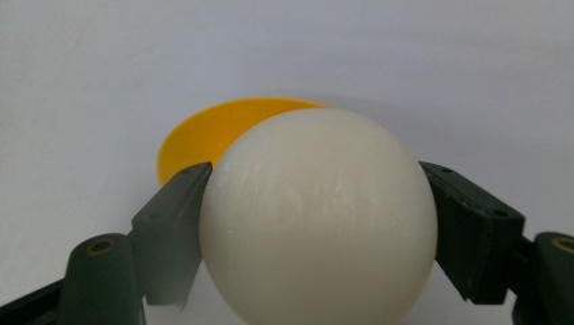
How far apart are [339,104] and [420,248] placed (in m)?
0.145

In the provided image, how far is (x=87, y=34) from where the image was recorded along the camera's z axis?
27.5cm

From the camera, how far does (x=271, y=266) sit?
65 millimetres

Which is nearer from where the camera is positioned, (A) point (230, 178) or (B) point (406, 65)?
(A) point (230, 178)

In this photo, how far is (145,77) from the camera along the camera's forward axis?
243mm

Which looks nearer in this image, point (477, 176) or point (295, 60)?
point (477, 176)

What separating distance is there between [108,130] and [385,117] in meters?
0.209

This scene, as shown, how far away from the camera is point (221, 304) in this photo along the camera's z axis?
0.571ft

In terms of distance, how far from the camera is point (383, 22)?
0.216 meters

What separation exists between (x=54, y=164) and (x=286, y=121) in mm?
239

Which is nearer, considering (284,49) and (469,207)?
(469,207)

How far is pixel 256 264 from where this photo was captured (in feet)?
0.216

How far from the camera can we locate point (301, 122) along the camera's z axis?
0.077 meters

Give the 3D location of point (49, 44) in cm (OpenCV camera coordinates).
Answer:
(-22.8, -11.4, 28.1)

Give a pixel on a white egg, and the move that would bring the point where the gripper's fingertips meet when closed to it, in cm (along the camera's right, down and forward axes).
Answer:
(318,218), offset (-0.2, 0.6, -4.8)

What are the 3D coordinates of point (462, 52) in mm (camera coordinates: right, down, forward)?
(118, -74, 197)

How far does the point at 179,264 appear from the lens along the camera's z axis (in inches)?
2.71
